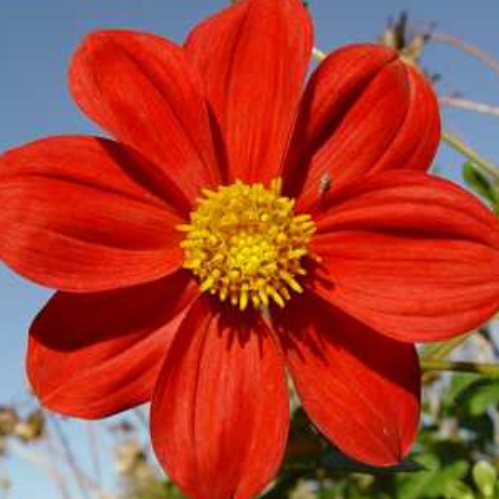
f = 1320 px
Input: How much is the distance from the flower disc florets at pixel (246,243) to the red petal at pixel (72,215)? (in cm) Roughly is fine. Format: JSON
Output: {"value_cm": 3}
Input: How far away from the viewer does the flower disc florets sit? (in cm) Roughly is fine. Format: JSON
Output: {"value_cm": 22}
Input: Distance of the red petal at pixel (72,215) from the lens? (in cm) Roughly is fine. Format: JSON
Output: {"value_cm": 22}
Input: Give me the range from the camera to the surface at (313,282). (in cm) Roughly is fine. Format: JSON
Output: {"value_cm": 23}
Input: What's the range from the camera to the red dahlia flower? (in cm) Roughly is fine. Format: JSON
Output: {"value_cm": 22}
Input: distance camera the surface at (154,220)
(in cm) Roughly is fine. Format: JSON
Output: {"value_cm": 23}
